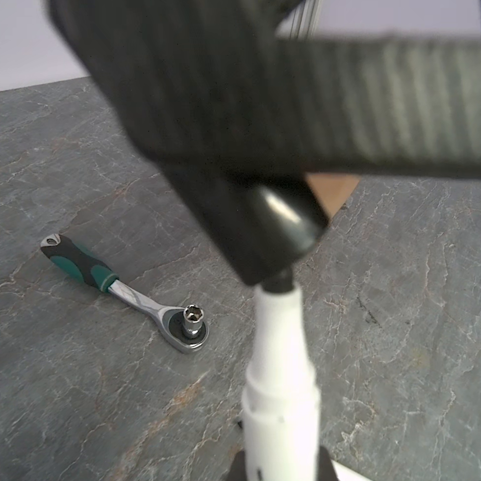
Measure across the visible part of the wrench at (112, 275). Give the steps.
True span ≈ 15.3 cm
Opposite edges: (51, 234), (206, 340)
Span in pixels = sqrt((206 - 51)^2 + (340 - 234)^2) = 188 px
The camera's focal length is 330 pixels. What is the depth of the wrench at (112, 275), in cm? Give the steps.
Depth = focal length * true span / span in pixels = 330 * 15.3 / 188 = 26.9 cm
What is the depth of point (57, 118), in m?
0.379
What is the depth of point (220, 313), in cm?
28.3
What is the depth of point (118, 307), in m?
0.266
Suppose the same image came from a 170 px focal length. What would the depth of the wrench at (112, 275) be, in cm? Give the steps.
Depth = focal length * true span / span in pixels = 170 * 15.3 / 188 = 13.8 cm
